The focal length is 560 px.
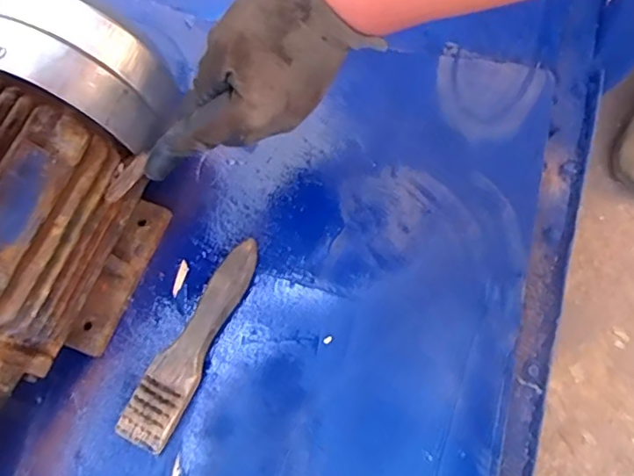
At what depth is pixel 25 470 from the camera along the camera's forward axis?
452 millimetres

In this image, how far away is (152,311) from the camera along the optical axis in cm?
49.2

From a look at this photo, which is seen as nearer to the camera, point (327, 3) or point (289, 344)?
point (327, 3)

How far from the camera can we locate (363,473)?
0.443 metres

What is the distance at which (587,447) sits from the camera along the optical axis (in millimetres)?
661

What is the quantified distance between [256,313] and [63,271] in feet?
0.533

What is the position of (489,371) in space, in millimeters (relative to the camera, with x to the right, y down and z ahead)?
(141, 109, 456)

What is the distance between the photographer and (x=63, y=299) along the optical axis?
40.6 cm

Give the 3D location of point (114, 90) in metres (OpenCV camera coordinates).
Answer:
(-0.143, -0.104, 0.394)

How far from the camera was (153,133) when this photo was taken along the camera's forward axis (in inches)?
16.77

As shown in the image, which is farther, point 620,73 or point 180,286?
point 620,73

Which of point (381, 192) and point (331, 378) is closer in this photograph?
point (331, 378)

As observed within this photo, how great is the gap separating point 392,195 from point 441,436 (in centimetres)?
20.9

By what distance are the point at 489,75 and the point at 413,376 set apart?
0.987 ft

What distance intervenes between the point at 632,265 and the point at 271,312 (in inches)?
20.12

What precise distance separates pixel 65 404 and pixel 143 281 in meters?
0.119

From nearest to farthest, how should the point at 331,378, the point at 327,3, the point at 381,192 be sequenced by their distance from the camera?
the point at 327,3 → the point at 331,378 → the point at 381,192

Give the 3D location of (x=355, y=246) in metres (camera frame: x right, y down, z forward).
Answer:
(0.034, 0.007, 0.493)

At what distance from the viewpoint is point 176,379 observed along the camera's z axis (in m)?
0.451

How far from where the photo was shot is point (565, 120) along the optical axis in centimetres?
54.7

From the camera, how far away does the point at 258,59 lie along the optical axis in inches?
13.97

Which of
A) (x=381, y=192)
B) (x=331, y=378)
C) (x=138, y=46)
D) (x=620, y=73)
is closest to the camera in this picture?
(x=138, y=46)

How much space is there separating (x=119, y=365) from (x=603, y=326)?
1.876 ft
